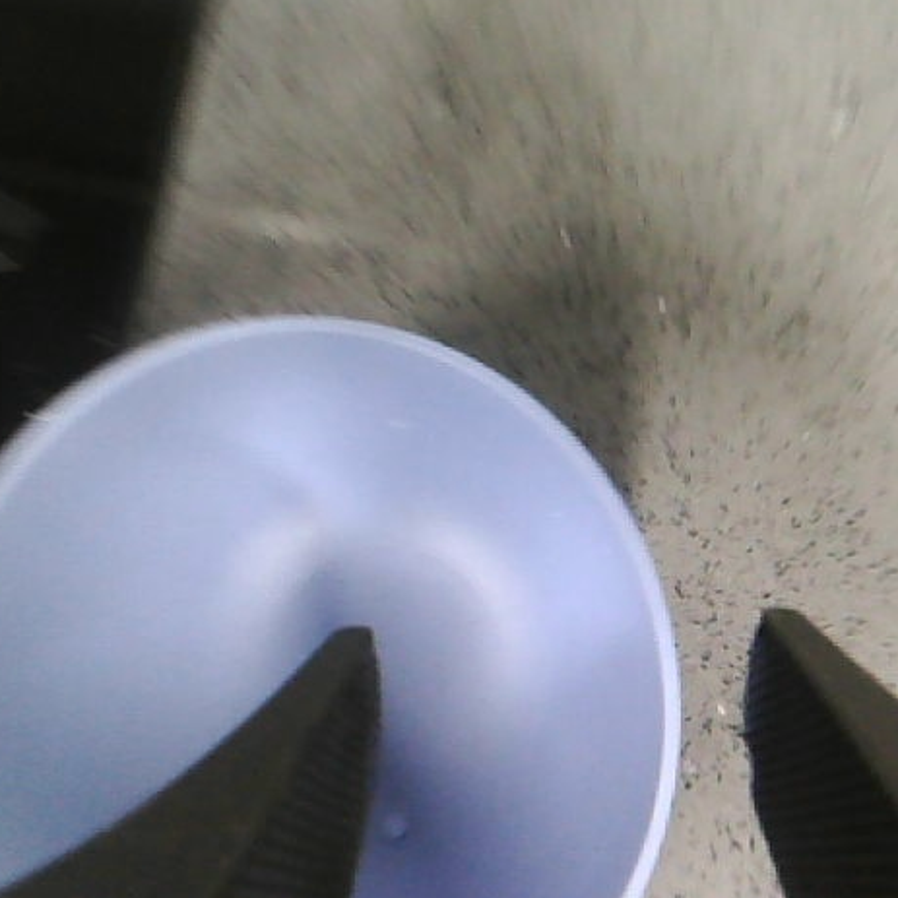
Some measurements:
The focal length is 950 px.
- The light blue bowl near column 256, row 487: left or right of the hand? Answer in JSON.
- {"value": "left"}
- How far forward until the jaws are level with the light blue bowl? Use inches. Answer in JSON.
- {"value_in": 4.6}
